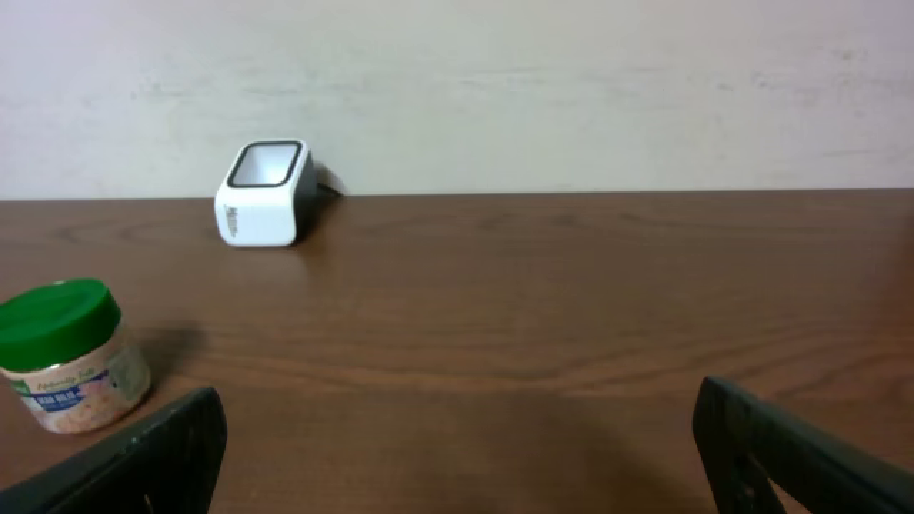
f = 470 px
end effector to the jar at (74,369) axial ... 5.9 in
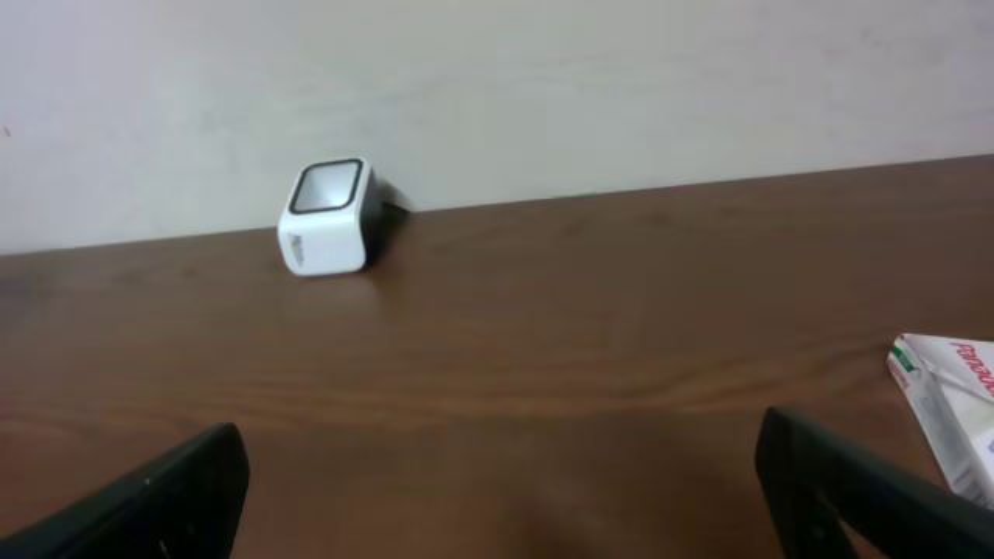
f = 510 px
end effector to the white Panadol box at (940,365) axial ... 6.0 in
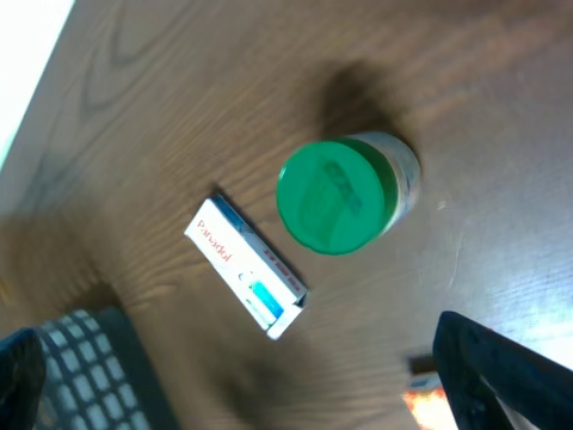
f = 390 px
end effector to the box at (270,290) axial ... 7.9 in
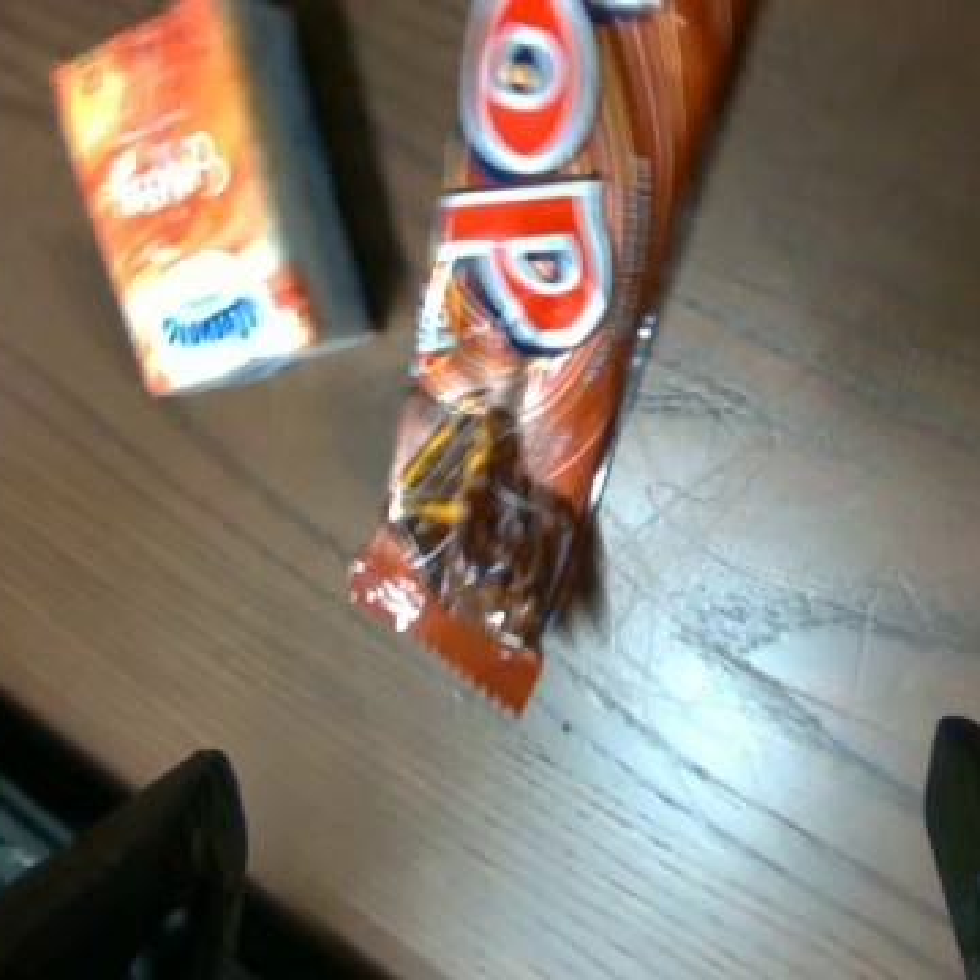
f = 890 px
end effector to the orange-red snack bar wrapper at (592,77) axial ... 3.8 in
